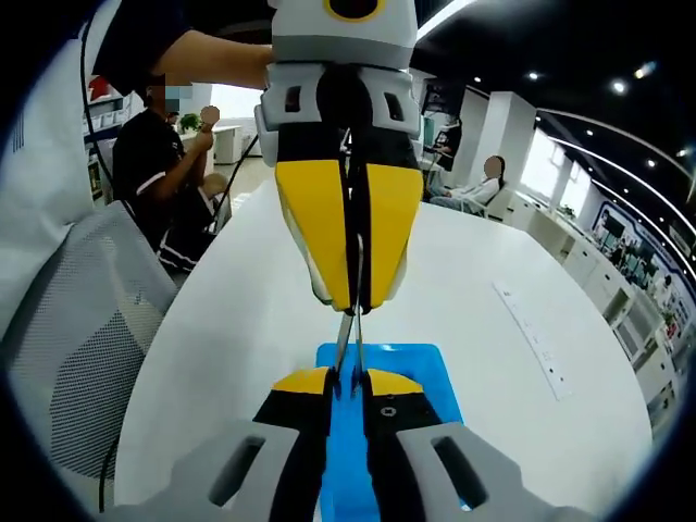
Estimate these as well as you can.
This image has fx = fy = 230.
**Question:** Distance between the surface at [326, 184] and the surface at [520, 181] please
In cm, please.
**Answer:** 479.5

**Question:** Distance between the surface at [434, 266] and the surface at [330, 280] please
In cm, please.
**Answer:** 41.3

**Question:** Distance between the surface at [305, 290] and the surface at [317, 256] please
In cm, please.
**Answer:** 26.3

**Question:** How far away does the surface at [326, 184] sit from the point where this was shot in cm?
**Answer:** 7.1

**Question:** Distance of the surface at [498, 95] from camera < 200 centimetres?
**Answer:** no

